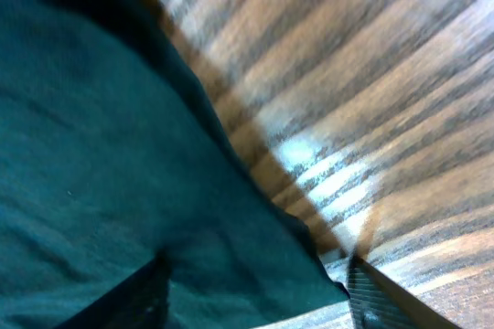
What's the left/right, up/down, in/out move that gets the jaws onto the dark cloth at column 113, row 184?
39 mm to the left, 34 mm up, 4 mm back
